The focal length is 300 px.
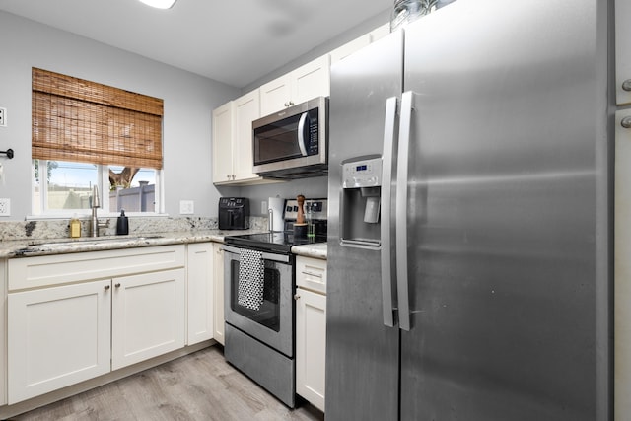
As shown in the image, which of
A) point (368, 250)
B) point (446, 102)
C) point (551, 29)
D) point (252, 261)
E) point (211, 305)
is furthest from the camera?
point (211, 305)

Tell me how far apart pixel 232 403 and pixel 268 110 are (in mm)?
1998

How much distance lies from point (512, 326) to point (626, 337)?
25 cm

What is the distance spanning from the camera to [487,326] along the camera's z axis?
813mm

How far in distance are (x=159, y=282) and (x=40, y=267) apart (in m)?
0.64

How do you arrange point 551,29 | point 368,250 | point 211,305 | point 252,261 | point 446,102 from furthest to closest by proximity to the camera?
1. point 211,305
2. point 252,261
3. point 368,250
4. point 446,102
5. point 551,29

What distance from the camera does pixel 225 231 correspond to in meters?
2.75

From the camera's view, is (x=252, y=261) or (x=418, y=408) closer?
(x=418, y=408)

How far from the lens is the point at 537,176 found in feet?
2.41

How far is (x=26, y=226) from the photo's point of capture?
2.04m

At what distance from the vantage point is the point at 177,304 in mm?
2168

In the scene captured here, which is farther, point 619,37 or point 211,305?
point 211,305

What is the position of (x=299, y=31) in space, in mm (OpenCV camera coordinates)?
(-121, -1339, 2203)

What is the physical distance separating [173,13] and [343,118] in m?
1.62

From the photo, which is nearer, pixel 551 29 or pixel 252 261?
pixel 551 29

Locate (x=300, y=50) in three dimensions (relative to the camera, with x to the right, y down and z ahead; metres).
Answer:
(-0.13, -1.35, 2.49)

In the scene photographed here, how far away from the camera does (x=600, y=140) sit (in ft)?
2.21

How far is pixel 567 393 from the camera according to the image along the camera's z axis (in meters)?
0.70

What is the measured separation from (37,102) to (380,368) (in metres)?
2.76

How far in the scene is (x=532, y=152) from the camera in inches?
29.2

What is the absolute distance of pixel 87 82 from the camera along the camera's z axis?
90.0 inches

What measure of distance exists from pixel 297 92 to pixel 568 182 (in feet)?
5.66

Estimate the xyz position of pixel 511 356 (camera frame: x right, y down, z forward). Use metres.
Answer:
(0.52, 0.38, 0.78)
